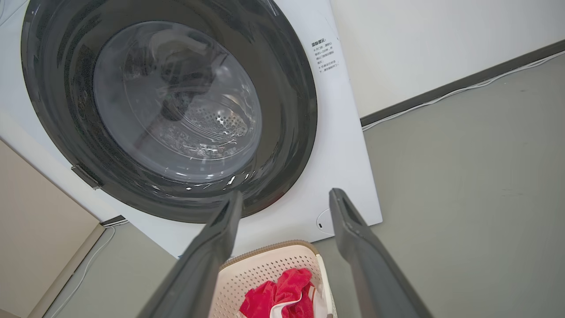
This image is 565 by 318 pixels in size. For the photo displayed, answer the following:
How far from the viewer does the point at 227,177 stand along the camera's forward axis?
0.457 metres

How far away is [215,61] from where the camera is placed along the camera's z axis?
359 mm

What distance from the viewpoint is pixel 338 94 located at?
0.353 metres

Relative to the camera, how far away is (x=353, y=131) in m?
0.392

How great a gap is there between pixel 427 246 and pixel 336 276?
209 mm

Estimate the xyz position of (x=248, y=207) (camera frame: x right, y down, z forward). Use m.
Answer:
(-0.072, 0.109, 0.474)

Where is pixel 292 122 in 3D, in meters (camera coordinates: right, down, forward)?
(0.018, -0.058, 0.356)

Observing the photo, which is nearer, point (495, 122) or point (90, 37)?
point (90, 37)

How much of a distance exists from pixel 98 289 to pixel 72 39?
3.491ft

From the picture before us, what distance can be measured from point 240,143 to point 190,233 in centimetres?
31.6

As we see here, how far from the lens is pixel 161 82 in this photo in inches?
15.08

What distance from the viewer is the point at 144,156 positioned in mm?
456

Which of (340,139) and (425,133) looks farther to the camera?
(425,133)

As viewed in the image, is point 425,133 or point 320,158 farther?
point 425,133

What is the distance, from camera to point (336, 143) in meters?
0.406

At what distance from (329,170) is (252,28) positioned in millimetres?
288

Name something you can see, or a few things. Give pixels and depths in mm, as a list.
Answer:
- basket (265, 269): 526 mm

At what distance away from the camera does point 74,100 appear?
14.35 inches
